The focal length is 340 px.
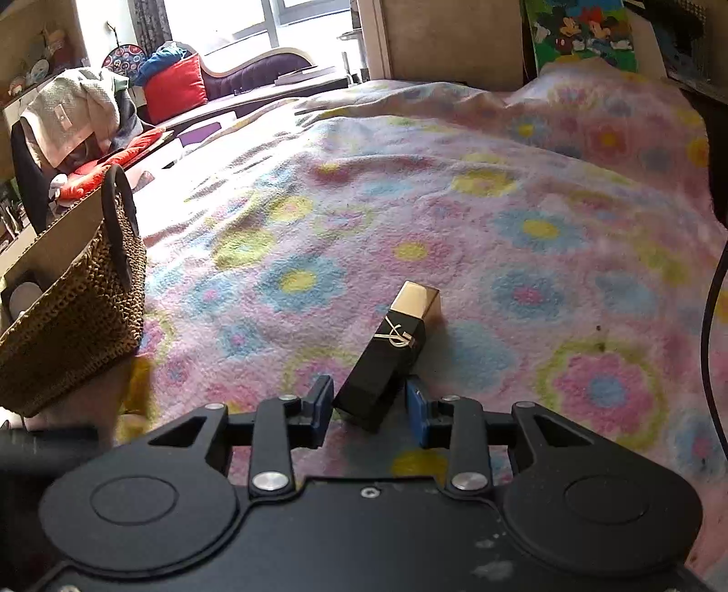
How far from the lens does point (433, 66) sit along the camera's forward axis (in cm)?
64.9

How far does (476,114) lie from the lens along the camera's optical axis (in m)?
0.44

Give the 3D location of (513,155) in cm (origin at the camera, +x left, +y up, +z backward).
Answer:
(-15.6, 16.2, -33.0)

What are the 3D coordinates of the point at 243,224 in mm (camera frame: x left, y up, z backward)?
(125, 73, -306)

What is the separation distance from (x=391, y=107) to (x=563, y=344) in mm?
496

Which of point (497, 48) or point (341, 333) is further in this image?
point (497, 48)

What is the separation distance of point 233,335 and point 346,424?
0.10m

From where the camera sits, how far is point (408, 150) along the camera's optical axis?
0.35 m

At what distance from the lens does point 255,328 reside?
0.21 meters

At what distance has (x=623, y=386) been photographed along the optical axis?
0.13 m

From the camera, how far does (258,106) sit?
111.1cm

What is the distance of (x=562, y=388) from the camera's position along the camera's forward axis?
0.461ft

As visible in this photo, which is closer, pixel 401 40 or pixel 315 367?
pixel 315 367

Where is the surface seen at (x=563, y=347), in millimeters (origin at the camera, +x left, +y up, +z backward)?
(-98, -24, -155)

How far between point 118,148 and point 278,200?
0.92 meters

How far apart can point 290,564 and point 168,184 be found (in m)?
0.68

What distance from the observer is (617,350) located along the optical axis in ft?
0.48

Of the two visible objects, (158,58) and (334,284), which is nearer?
(334,284)

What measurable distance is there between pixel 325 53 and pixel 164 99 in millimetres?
987

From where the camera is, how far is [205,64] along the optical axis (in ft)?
4.93

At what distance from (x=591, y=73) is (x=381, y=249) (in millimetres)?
490

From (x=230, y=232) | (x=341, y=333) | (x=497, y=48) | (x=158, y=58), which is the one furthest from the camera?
(x=158, y=58)

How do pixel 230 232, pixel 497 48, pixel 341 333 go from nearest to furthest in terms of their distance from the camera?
pixel 341 333 < pixel 230 232 < pixel 497 48
